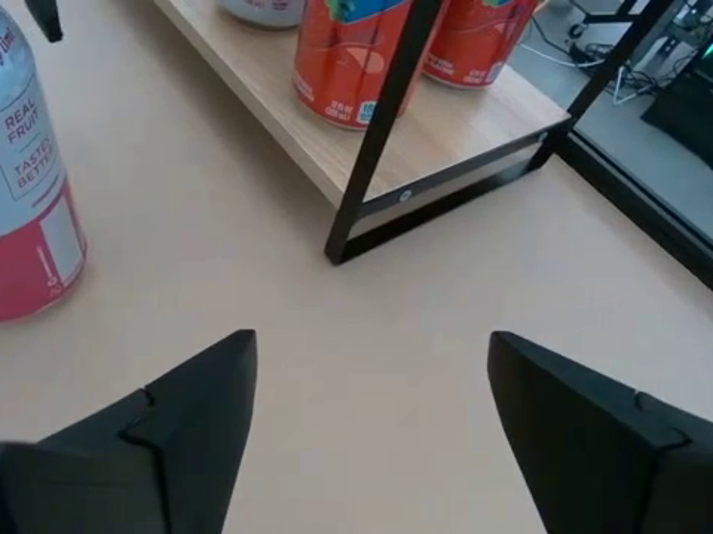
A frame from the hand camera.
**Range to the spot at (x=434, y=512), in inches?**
Approx. 7.8 inches.

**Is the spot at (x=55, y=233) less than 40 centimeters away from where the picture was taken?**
Yes.

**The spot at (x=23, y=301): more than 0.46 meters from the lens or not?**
No.

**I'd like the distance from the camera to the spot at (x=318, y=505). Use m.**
Approx. 0.188 meters.

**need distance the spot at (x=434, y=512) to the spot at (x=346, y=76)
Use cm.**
Approx. 20.0 centimeters.

